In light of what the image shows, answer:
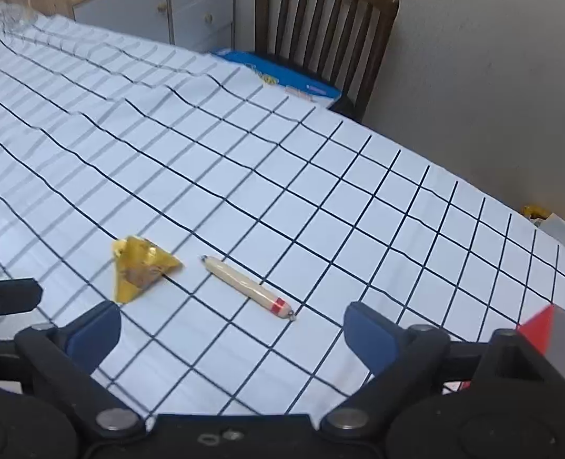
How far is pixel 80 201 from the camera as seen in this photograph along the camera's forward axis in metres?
0.351

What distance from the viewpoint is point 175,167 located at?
0.390m

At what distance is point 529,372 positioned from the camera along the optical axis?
0.074 metres

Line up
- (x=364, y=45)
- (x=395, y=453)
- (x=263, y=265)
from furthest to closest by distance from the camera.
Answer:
(x=364, y=45) → (x=263, y=265) → (x=395, y=453)

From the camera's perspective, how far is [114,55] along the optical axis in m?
0.506

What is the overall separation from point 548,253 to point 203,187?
0.397m

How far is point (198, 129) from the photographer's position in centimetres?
42.7

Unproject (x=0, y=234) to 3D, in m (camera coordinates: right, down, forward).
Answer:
(-0.275, 0.007, 0.314)

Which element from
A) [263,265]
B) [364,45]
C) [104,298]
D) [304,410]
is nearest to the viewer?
[304,410]

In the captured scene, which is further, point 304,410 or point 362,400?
point 304,410

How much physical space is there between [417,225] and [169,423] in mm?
363

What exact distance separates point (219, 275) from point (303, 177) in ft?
0.467

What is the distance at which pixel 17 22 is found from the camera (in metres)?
0.558

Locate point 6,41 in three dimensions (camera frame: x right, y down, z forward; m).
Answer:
(-0.496, -0.345, 0.524)

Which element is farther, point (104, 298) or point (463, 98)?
point (463, 98)

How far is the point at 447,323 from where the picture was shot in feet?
1.056

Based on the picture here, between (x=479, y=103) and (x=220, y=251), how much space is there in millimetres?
960

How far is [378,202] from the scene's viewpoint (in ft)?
1.287

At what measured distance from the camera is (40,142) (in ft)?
1.279

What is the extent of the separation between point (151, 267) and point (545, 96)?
3.495ft

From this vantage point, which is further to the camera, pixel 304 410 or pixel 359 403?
pixel 304 410

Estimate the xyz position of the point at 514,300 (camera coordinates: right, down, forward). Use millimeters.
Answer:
(235, 72, 341)

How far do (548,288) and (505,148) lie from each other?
82.8 cm
